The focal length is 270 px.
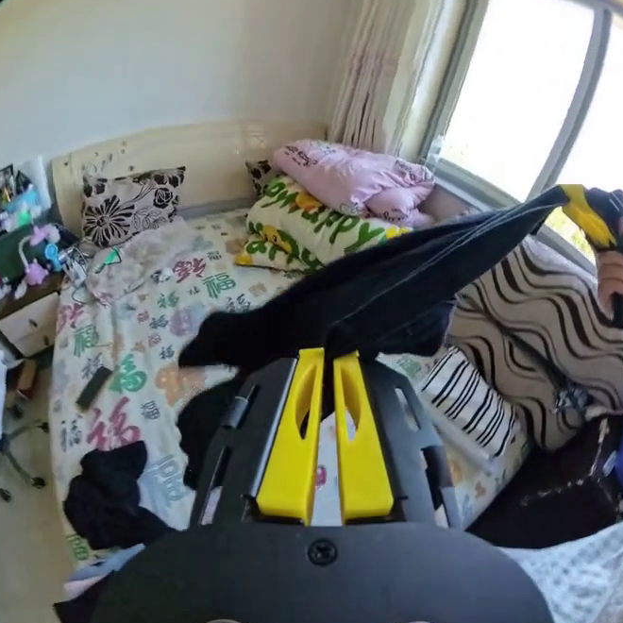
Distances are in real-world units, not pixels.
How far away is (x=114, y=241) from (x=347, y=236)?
52.27 inches

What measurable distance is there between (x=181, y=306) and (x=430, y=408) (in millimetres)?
1080

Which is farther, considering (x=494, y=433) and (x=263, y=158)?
(x=263, y=158)

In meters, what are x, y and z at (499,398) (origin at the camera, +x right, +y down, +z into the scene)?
(0.663, 0.291, 0.752)

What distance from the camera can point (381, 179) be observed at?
1155 mm

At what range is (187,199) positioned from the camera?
5.613ft

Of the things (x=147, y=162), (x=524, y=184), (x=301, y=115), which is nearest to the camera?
(x=524, y=184)

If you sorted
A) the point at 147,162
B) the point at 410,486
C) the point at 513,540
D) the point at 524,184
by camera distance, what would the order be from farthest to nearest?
the point at 147,162 > the point at 524,184 > the point at 513,540 > the point at 410,486

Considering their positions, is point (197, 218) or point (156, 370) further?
point (197, 218)

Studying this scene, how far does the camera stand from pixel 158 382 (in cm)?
82.1

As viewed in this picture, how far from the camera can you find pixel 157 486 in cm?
56.9

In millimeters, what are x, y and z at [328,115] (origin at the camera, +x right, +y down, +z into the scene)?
(102, -1553, 1801)

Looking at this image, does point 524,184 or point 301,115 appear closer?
point 524,184

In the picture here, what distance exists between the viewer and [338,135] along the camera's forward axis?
1694 mm

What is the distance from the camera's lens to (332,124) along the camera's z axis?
167.7 cm

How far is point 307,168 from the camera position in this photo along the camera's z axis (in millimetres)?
1337

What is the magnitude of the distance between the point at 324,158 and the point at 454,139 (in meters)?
0.841

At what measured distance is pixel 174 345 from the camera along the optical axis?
3.112 ft

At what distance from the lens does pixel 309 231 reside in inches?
50.43

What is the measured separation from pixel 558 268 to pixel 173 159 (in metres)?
2.159

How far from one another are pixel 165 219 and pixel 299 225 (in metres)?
0.875

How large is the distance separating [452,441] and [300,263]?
1064mm

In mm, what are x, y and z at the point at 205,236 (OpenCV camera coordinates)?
(-659, -474, 1565)
